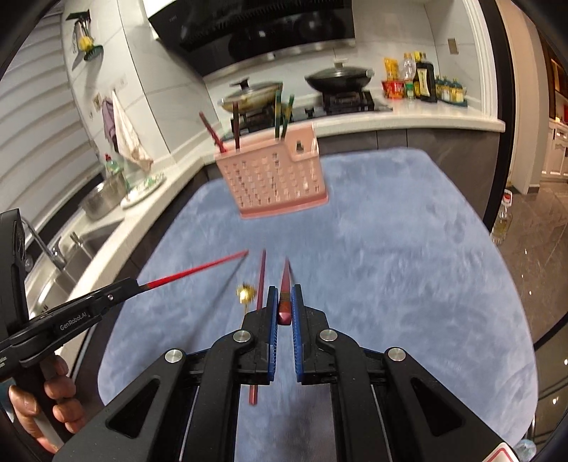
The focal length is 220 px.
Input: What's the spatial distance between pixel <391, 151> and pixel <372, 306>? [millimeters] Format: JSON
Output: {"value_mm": 467}
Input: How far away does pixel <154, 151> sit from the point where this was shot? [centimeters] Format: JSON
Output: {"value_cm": 79.8}
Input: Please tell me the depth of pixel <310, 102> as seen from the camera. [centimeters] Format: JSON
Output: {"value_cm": 108.5}
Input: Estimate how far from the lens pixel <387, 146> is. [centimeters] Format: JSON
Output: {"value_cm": 69.9}
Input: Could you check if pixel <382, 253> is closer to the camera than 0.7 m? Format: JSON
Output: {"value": true}
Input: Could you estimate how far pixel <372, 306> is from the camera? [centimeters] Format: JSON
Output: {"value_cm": 24.4}
